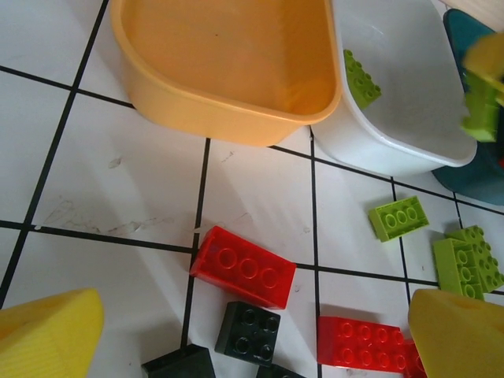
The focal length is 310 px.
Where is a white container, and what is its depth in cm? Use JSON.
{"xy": [408, 133], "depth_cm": 35.4}
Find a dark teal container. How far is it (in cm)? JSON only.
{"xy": [478, 180], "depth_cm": 32.0}
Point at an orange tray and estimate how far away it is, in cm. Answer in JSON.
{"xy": [240, 71], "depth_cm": 28.2}
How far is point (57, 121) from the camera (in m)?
0.204
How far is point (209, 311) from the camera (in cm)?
20.3
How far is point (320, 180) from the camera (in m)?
0.283
